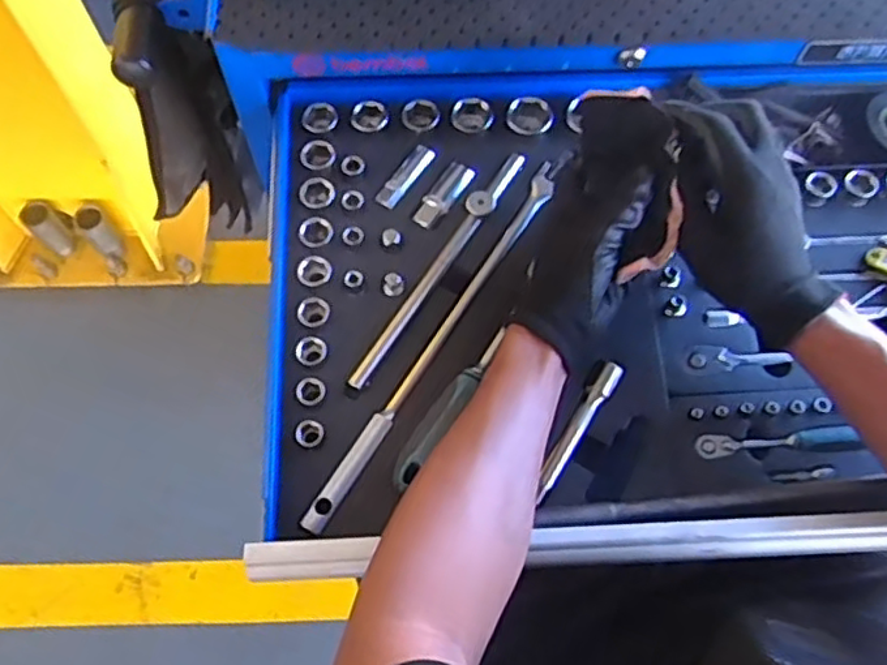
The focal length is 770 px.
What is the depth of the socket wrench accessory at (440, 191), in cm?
64.6
